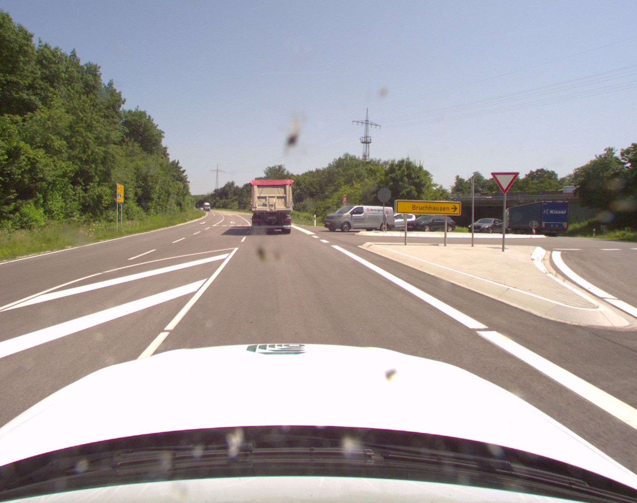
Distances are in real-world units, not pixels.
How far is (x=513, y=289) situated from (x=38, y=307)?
26.1 ft

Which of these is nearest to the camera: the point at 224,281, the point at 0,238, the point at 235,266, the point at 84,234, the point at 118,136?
the point at 224,281

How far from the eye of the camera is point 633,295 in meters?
7.23

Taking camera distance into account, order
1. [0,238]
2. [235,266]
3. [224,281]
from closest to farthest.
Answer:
[224,281] < [235,266] < [0,238]

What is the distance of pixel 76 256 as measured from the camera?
1204 centimetres

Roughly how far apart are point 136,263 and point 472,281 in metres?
8.86

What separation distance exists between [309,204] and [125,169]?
119 feet

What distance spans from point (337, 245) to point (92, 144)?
69.0 ft

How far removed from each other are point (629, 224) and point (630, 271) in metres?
54.7

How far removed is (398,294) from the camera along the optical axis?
677 centimetres

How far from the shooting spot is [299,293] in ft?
21.7

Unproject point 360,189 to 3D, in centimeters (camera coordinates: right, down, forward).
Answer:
(557, -858, 5043)

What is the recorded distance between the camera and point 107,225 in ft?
85.9

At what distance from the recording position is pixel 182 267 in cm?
936

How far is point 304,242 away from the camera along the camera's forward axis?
16.8 meters

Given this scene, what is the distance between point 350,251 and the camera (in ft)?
42.5

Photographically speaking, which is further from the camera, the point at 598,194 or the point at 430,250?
the point at 598,194

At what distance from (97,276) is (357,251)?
8.25 meters

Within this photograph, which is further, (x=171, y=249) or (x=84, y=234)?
(x=84, y=234)

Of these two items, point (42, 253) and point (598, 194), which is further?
point (598, 194)

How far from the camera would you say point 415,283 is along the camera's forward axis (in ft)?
24.8

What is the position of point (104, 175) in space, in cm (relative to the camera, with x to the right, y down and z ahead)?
(-1697, -587, 2581)

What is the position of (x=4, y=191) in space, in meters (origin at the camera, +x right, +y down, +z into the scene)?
(-16.91, -3.09, 16.95)
